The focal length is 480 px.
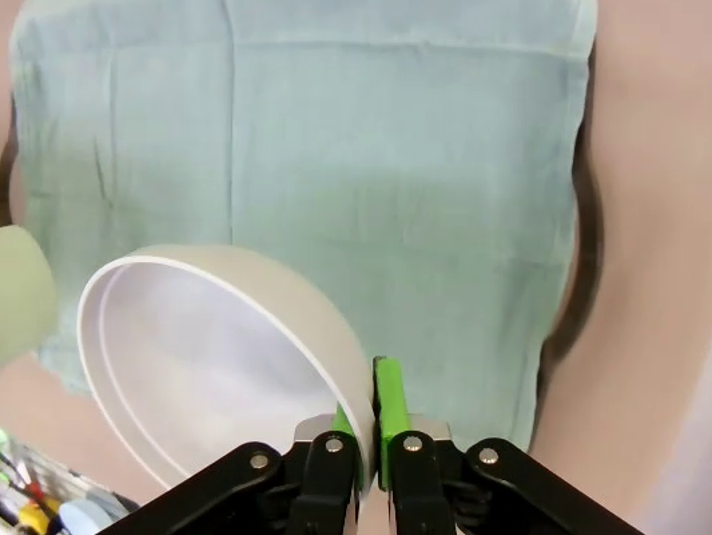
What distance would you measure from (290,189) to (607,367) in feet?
0.71

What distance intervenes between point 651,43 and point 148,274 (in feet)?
0.86

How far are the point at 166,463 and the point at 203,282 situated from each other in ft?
0.24

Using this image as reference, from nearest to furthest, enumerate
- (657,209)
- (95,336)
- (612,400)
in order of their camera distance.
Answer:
(95,336) < (657,209) < (612,400)

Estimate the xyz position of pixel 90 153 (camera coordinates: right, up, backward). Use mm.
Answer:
(-190, 80, -304)

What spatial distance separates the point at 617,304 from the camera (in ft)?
0.82

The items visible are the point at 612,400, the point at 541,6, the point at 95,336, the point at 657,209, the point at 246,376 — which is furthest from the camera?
the point at 612,400

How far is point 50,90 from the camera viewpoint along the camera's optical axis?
0.29 meters

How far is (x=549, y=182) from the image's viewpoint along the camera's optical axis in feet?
0.76

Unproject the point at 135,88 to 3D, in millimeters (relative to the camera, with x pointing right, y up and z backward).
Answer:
(-145, 116, -280)

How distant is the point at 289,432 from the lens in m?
0.17

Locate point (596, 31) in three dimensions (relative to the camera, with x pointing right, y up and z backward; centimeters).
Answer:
(12.7, 12.4, -21.3)

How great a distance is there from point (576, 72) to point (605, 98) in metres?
0.03

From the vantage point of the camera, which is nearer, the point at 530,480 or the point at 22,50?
the point at 530,480

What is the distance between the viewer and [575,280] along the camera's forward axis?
0.22 metres

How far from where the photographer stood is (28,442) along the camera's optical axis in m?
0.46

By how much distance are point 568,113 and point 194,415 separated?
0.703ft

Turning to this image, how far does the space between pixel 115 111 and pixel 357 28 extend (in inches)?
6.90

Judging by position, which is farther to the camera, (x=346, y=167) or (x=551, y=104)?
(x=346, y=167)

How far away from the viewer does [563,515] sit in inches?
3.22

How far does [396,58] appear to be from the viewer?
23.3 cm

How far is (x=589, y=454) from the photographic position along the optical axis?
278 mm

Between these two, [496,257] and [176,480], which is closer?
[176,480]
